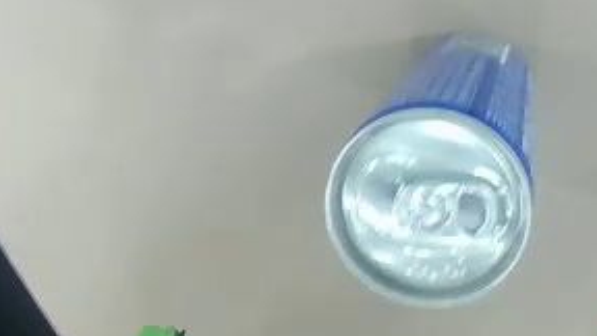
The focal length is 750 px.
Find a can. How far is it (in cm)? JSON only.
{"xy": [430, 187], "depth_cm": 18.7}
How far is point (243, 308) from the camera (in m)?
0.362
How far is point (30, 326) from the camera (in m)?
0.669
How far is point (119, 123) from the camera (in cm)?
35.0
